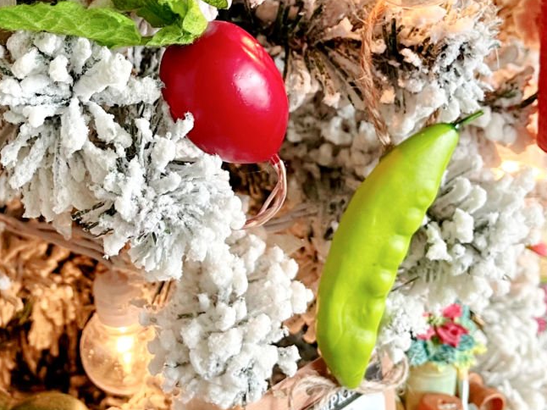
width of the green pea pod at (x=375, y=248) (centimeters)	2
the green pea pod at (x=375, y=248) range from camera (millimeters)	396
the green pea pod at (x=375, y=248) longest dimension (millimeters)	86
